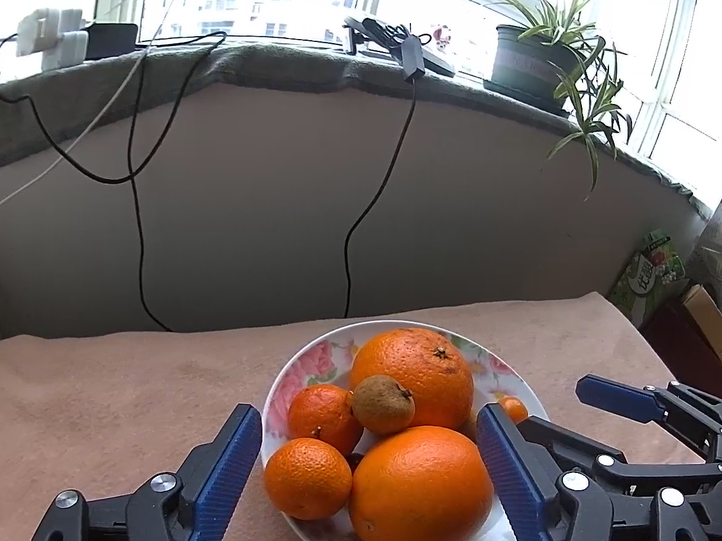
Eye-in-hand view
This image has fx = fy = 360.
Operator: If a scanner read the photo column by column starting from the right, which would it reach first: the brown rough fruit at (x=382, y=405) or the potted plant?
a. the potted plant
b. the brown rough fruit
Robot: a
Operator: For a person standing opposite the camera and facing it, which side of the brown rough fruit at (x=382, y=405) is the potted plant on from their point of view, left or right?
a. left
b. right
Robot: a
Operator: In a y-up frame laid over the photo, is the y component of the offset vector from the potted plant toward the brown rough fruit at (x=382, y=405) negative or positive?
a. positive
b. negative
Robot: b
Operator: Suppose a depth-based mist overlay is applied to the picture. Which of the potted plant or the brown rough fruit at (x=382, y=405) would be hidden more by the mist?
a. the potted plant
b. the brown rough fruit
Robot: a
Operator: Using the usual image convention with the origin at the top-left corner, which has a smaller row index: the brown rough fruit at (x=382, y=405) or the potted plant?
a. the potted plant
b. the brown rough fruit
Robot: a
